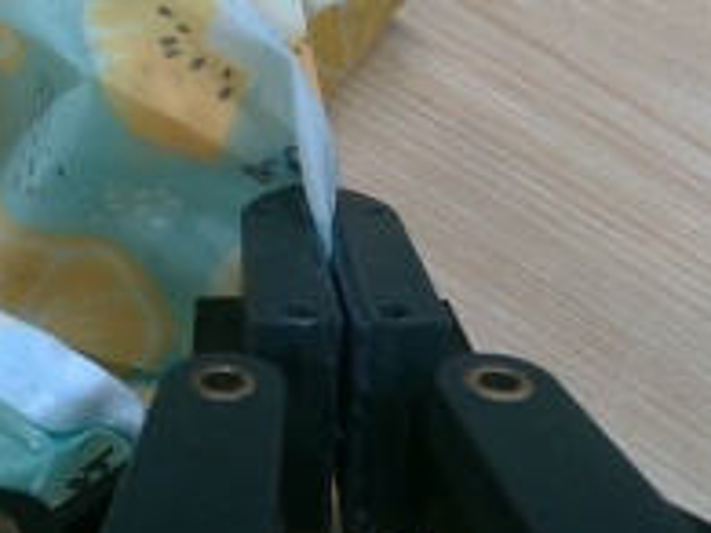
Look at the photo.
Which of the two, pixel (198, 107) or pixel (683, 147), is further from the camera?
pixel (683, 147)

How far do you reckon pixel (198, 107) is from pixel (687, 63) in mm?
131

Pixel (643, 122) and pixel (60, 158): which is further from the camera?
pixel (643, 122)

